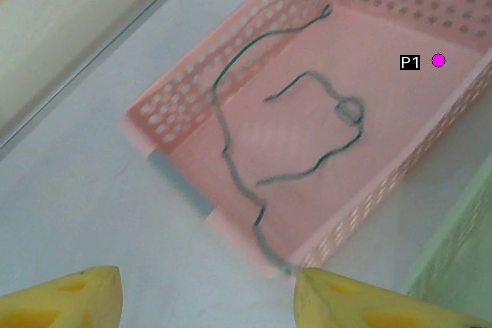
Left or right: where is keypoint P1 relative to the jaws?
right
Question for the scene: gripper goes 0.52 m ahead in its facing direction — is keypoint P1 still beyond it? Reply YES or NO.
NO
